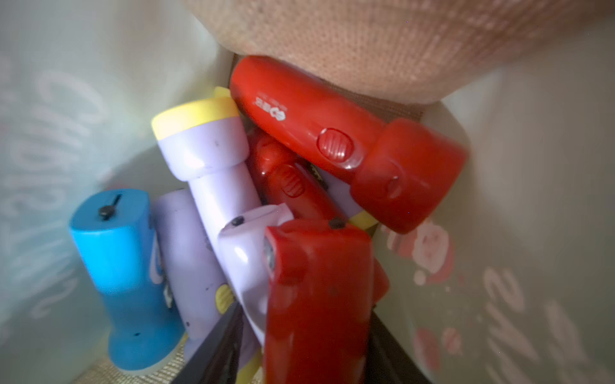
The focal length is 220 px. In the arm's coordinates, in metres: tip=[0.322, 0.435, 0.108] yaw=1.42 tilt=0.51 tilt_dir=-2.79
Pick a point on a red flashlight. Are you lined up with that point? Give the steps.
Red flashlight: pixel (316, 299)
Spot straight below the gripper: (299, 314)
Offset right in the picture ≈ 0.012 m
Offset up in the picture ≈ 0.020 m
Picture right, in the arm's axes = (cos(yaw), sin(yaw)) = (cos(1.42), sin(1.42)) = (0.150, 0.989)
Picture up, in the arm's axes = (-sin(yaw), cos(yaw)) = (-0.989, 0.150)
Move = offset right × picture right + offset up × picture up = 0.012 × (0.150, 0.989) + 0.020 × (-0.989, 0.150) = (-0.018, 0.015) m
Target = tip + move = (0.322, 0.435) + (-0.018, 0.015) = (0.304, 0.450) m
Distance to move = √((-0.018)² + 0.015²) = 0.023 m
Lined up (within 0.02 m)? 0.023 ≥ 0.02, so no
